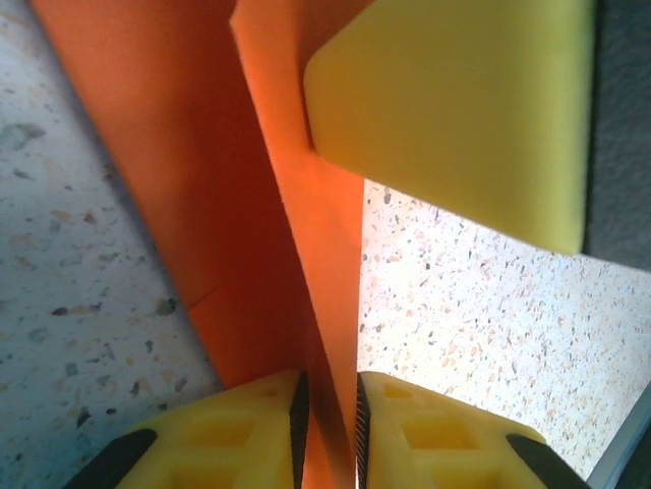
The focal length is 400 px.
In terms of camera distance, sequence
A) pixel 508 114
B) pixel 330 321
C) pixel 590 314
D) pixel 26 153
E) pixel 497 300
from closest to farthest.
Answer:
pixel 508 114, pixel 26 153, pixel 330 321, pixel 497 300, pixel 590 314

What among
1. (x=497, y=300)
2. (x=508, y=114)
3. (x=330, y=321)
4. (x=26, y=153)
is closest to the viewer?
(x=508, y=114)

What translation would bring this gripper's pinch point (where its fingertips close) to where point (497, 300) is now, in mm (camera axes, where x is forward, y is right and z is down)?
(55, 64, -13)

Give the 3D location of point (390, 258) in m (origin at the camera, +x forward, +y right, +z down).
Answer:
(0.112, 0.018, 0.004)

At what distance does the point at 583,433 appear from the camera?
0.214 m

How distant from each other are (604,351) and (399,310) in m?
0.178

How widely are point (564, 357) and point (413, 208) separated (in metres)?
0.133

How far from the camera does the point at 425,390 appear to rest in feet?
0.254

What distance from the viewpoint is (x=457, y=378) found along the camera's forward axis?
0.449 ft

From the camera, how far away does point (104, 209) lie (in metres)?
0.069

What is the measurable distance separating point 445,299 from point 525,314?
5.6 centimetres

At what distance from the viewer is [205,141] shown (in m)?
0.074

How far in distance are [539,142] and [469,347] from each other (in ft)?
0.384

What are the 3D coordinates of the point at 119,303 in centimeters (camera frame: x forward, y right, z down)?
(7.1, -3.7, 1.1)

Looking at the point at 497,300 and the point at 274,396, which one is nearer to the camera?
the point at 274,396

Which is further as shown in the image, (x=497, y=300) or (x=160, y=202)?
(x=497, y=300)

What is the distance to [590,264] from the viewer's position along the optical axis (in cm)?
19.8

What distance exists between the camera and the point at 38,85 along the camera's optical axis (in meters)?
0.061

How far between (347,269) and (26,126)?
0.201 ft

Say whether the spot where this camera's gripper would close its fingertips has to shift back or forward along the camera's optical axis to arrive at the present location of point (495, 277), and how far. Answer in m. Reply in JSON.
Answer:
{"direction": "forward", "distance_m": 0.053}

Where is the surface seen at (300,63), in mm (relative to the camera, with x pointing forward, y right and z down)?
(63, -4, -29)

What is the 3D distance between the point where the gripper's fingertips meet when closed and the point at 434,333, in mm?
48

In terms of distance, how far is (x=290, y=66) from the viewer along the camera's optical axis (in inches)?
2.44

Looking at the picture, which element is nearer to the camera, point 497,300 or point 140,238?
point 140,238

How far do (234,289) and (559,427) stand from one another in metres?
0.194

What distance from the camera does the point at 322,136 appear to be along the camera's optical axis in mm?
63

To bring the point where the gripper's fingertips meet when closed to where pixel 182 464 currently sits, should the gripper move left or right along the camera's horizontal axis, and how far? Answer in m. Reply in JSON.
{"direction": "left", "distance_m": 0.022}
